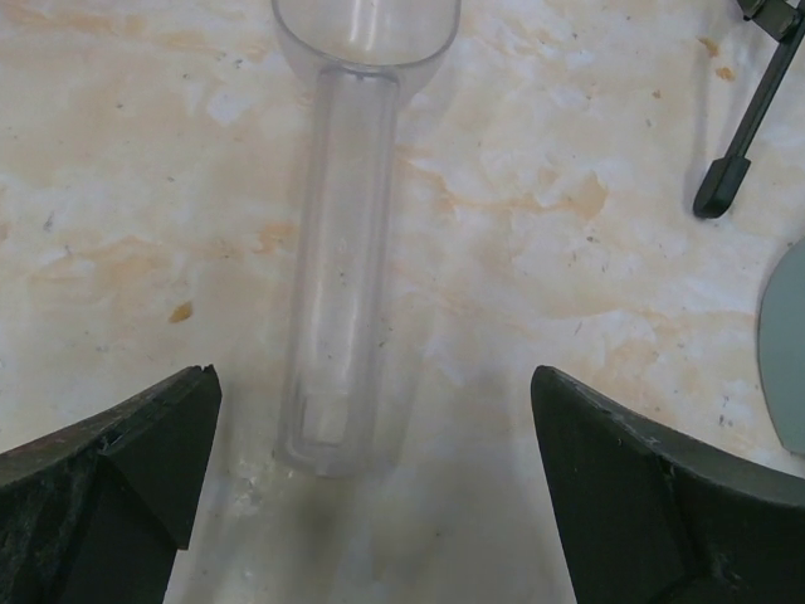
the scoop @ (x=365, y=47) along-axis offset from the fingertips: 0.133 meters
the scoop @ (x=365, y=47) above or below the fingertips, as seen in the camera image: above
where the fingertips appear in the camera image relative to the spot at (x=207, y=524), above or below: above
